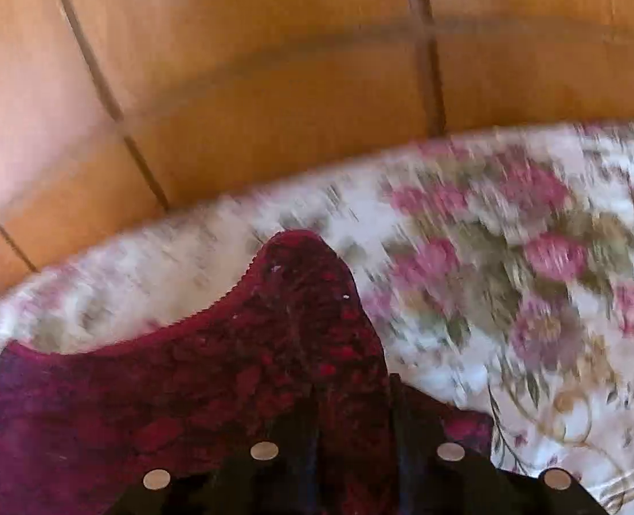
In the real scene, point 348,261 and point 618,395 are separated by twenty-two centimetres, point to point.
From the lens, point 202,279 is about thirty-one centimetres away.
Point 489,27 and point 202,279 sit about forty-two centimetres from each other.
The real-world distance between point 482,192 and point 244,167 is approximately thirty centimetres.
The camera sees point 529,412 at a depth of fifteen centimetres.
